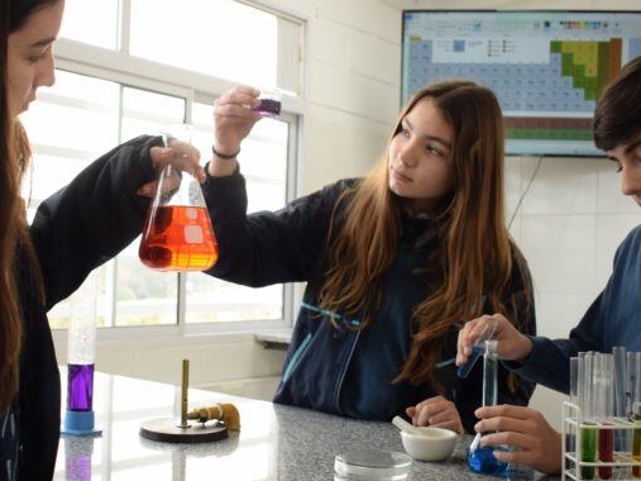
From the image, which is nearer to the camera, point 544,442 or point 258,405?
point 544,442

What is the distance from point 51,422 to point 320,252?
83 cm

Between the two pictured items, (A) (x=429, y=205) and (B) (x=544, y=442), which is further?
(A) (x=429, y=205)

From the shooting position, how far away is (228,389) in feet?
10.8

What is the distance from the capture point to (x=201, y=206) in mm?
1271

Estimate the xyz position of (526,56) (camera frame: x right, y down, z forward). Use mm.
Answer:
(893, -797, 3516)

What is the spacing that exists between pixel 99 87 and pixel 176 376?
111 centimetres

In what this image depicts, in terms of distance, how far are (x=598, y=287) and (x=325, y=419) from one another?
2.47m

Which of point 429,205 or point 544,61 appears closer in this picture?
point 429,205

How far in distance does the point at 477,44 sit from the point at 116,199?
2707mm

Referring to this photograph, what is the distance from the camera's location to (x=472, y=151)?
5.36 feet

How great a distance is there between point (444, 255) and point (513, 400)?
30 centimetres

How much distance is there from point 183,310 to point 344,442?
77.8 inches

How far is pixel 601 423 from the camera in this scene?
1.01 metres

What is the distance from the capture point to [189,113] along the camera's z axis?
10.3ft

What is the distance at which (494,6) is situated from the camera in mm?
3991

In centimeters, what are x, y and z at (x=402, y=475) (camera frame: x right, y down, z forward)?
(11, 31, 106)

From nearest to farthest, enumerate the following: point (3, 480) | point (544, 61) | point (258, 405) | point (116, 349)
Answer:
point (3, 480)
point (258, 405)
point (116, 349)
point (544, 61)

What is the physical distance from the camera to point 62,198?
1.17 m

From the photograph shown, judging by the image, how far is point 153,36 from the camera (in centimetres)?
305

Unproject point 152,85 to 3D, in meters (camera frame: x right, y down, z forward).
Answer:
(-0.62, -0.58, 3.00)

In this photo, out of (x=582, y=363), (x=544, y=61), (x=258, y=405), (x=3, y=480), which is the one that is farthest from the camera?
(x=544, y=61)

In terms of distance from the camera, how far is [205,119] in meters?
3.26
